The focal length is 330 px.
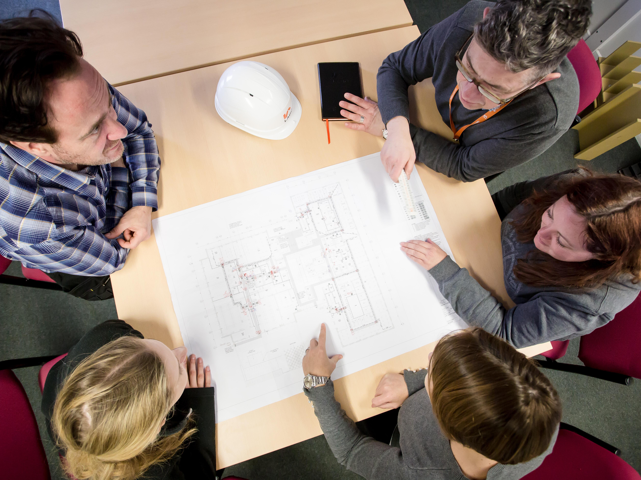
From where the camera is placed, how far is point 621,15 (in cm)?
181

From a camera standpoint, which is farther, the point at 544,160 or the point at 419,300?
the point at 544,160

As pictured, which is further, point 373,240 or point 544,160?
point 544,160

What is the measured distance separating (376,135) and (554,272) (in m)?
0.67

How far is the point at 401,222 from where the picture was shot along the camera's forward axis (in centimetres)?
104

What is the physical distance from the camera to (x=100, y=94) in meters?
0.79

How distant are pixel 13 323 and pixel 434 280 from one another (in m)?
2.02

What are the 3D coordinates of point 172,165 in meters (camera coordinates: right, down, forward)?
(-0.48, -0.24, 1.06)

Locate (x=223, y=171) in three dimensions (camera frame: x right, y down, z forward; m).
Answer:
(-0.31, -0.22, 1.06)

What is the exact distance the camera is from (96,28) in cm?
112

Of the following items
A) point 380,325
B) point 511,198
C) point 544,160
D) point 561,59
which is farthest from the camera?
point 544,160

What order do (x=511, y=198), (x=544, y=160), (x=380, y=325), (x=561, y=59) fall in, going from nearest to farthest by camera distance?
1. (x=561, y=59)
2. (x=380, y=325)
3. (x=511, y=198)
4. (x=544, y=160)

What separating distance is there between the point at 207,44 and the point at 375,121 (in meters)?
0.64

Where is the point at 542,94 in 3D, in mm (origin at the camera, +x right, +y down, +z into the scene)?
(576, -377, 856)

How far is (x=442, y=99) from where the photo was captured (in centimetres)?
110

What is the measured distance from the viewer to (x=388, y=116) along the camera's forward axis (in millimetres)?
1056

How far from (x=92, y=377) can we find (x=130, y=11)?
1181 millimetres

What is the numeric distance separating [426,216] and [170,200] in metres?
0.81

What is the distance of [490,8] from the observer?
0.76 m

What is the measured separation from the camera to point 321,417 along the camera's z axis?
2.91ft

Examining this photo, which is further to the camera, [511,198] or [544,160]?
[544,160]

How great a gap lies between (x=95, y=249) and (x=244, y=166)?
1.57 feet

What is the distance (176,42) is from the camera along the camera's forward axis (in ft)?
3.73
